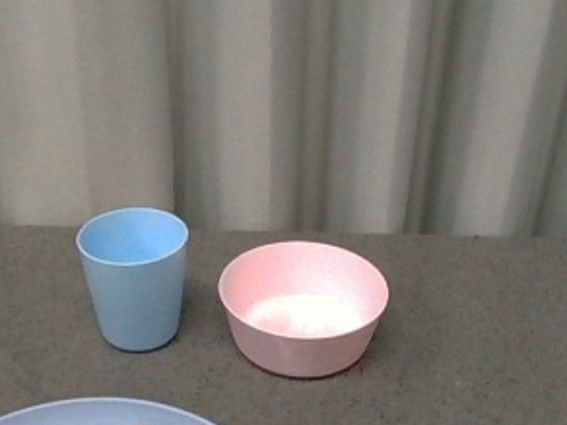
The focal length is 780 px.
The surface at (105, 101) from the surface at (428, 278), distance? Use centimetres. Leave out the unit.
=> 30.7
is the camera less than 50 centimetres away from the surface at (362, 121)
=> nope
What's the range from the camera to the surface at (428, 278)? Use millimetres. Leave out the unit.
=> 651
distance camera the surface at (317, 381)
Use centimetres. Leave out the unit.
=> 52.6
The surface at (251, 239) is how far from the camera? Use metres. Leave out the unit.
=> 0.705
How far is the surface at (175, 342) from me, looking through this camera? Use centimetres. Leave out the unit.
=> 55.9
